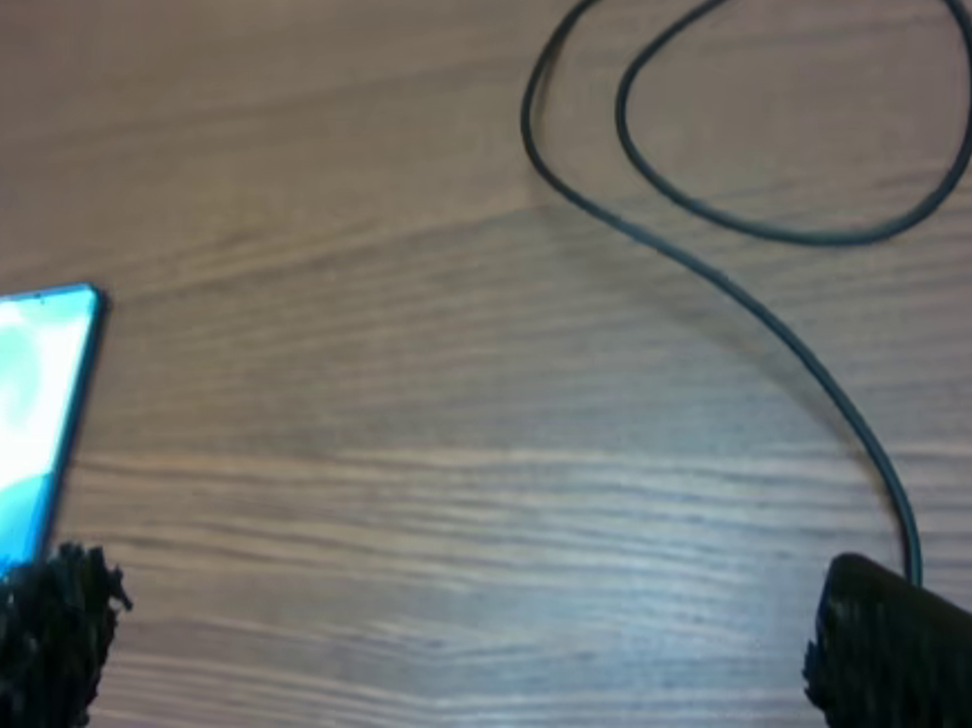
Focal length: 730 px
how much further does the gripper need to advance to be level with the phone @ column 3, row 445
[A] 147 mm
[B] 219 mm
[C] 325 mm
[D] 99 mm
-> [B] 219 mm
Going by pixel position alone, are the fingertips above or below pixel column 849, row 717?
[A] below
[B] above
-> [B] above
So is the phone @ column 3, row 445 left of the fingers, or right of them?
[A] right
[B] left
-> [B] left
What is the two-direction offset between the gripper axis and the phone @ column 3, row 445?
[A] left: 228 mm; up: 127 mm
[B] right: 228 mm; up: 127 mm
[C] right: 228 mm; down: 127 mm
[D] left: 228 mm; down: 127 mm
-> [D] left: 228 mm; down: 127 mm
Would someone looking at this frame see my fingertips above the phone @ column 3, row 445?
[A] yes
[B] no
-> [B] no
